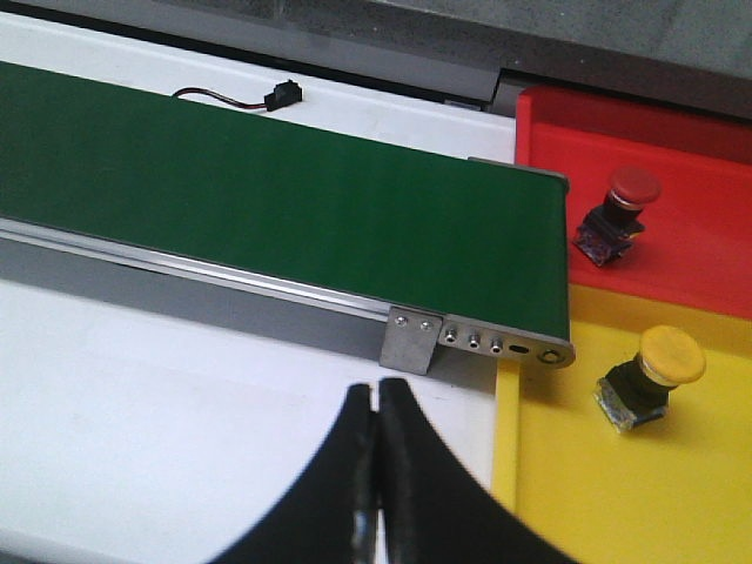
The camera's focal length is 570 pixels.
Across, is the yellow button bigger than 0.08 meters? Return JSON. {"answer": false}
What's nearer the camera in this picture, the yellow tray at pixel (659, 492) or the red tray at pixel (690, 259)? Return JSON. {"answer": "yellow tray"}
